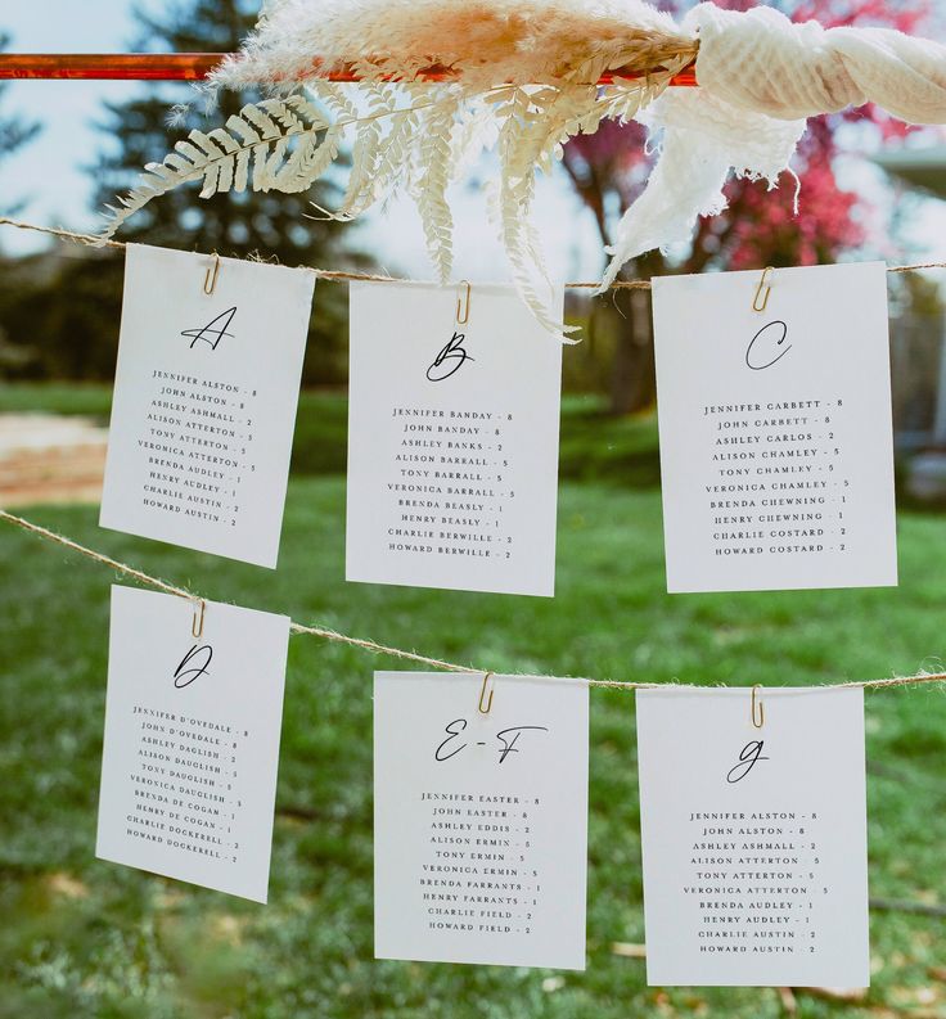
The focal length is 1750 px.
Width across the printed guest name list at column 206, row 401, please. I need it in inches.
4.2 inches

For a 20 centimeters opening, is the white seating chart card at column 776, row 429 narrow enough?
yep

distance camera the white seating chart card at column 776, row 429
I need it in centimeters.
98.5 centimeters

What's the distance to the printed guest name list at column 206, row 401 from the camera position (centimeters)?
105.4 centimeters

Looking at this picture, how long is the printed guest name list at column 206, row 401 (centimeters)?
17.3 centimeters

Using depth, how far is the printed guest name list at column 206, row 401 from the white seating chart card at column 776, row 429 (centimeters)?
34.0 centimeters

